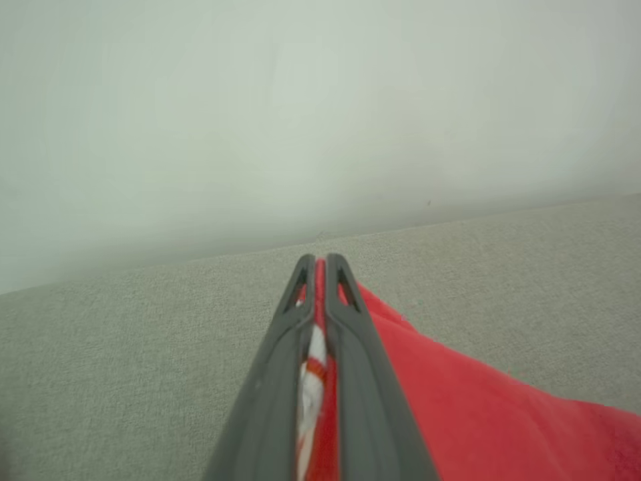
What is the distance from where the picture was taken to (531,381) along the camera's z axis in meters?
0.227

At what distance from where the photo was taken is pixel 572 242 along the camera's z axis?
33.7cm

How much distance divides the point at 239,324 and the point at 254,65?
0.234m

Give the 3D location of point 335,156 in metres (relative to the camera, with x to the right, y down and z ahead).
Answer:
(0.018, -0.102, 0.394)

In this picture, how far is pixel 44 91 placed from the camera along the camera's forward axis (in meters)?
0.269

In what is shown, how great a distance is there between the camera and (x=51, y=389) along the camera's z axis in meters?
0.212

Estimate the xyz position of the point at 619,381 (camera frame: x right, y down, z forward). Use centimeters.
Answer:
(21.5, 10.2, 23.0)

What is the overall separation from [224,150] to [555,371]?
35.5 cm

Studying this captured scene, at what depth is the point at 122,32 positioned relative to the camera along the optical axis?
0.255 metres

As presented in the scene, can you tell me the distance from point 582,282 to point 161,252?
474 mm

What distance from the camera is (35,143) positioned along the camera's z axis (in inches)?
11.70

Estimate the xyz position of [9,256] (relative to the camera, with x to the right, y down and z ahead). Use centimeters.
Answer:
(-38.1, 2.0, 37.9)

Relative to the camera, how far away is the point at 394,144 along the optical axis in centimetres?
40.3

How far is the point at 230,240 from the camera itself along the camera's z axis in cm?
44.9

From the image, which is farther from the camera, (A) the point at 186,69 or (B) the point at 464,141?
(B) the point at 464,141

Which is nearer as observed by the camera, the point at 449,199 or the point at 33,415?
the point at 33,415

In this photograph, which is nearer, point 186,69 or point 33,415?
point 33,415

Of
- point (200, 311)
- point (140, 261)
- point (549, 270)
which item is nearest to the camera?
point (200, 311)

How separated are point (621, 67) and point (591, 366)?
404mm

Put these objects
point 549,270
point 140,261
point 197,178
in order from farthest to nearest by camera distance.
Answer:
1. point 140,261
2. point 197,178
3. point 549,270

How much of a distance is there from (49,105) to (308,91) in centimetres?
24.1

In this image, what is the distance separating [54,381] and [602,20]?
2.050 ft

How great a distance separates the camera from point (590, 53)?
1.229 feet
